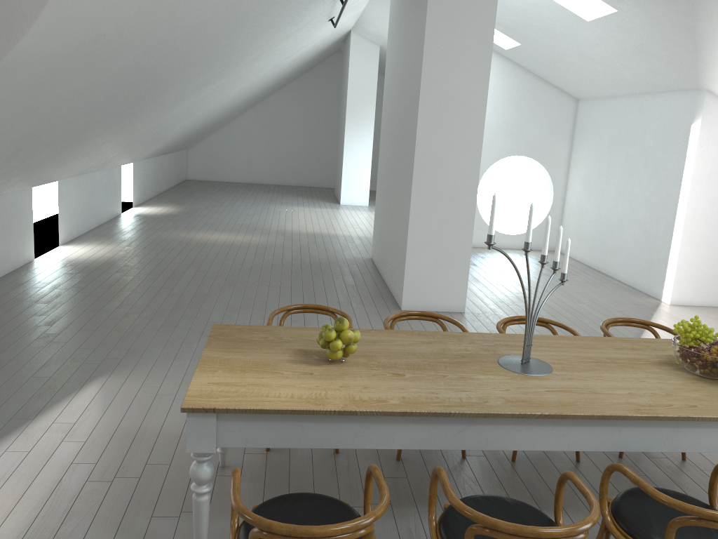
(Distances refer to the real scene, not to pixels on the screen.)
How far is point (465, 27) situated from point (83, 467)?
5.10m

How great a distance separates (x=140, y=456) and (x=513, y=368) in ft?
6.95

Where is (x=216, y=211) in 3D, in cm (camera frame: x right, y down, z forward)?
(-295, -81, 1284)

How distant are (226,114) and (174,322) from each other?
1063 cm

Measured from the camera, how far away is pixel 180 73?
6.61 m

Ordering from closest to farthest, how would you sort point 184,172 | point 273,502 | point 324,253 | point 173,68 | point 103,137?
1. point 273,502
2. point 173,68
3. point 103,137
4. point 324,253
5. point 184,172

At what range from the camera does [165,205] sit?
521 inches

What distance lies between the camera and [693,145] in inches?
293

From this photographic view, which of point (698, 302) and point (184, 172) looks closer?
point (698, 302)

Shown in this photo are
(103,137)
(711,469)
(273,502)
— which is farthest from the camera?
(103,137)

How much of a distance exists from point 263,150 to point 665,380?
1696 centimetres

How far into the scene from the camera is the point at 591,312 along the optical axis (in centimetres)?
714

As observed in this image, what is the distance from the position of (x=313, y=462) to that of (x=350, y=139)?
1221 centimetres

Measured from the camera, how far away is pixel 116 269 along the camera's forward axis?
24.8 feet

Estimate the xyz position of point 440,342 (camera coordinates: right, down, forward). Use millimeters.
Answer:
(437, 488, 3327)

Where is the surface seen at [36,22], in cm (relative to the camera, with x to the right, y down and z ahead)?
(-158, -112, 304)

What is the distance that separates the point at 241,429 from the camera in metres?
2.46

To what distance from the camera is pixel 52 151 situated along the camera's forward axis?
635cm

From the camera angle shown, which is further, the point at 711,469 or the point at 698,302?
the point at 698,302

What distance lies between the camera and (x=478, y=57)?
626 cm

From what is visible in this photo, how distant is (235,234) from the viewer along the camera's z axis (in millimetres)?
10411

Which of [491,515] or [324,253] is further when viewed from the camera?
[324,253]

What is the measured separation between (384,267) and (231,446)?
18.4ft
